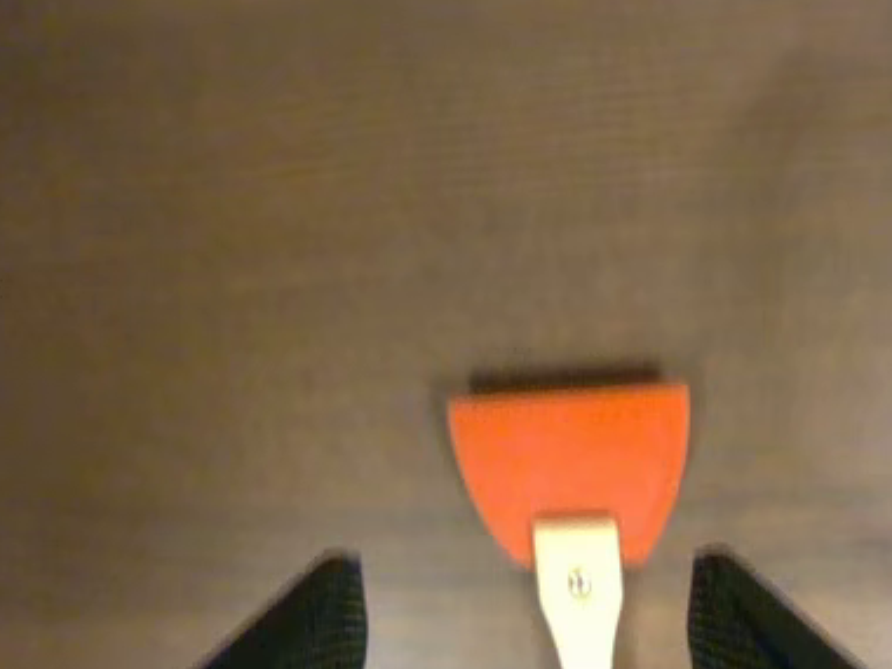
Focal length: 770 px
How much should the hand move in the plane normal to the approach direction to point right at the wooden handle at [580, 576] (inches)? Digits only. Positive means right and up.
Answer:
+0.8, -6.6
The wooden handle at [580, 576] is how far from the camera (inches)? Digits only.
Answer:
12.7
